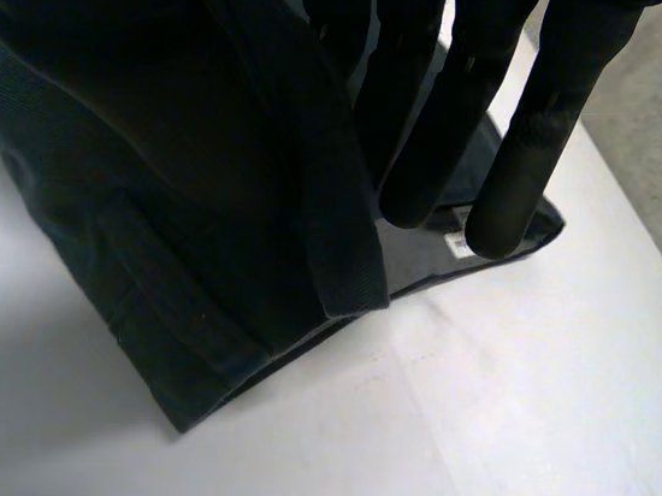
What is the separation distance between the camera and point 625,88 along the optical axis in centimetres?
60.3

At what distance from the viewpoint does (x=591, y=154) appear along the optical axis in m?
0.619

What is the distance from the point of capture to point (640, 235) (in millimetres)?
584

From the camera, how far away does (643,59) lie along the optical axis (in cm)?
58.3

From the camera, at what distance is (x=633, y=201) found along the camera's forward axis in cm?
61.2

